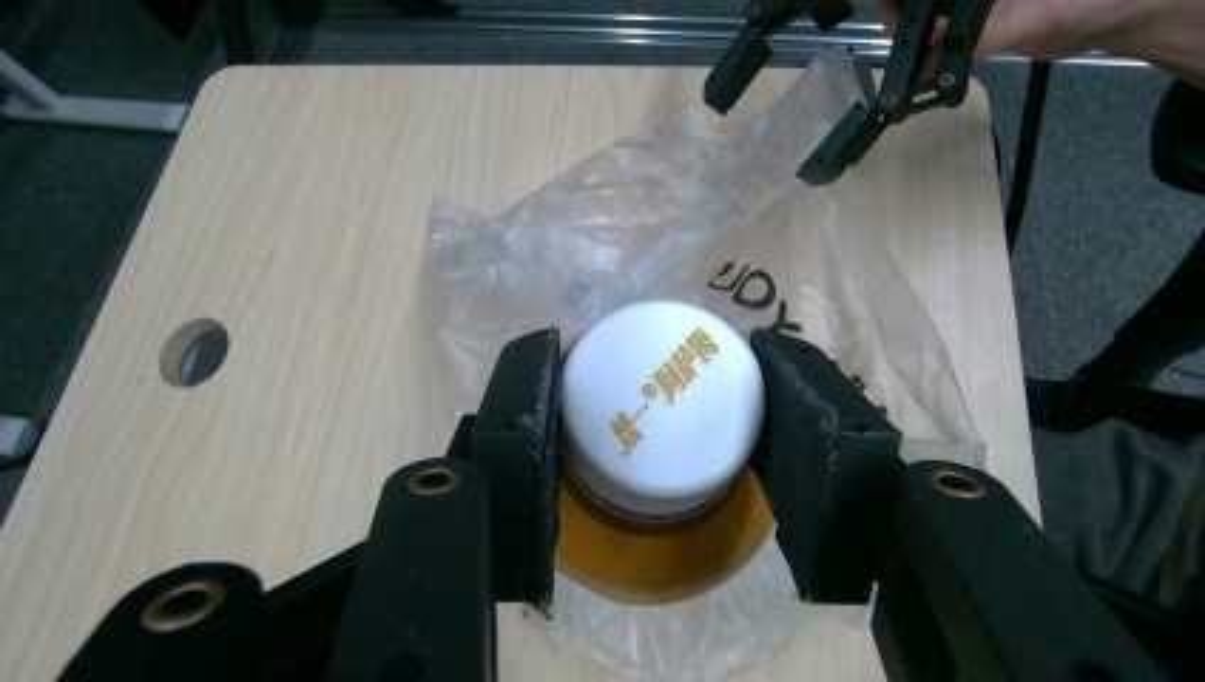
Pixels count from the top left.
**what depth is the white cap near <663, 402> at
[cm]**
8.9 centimeters.

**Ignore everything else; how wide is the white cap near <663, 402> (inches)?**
1.2 inches.

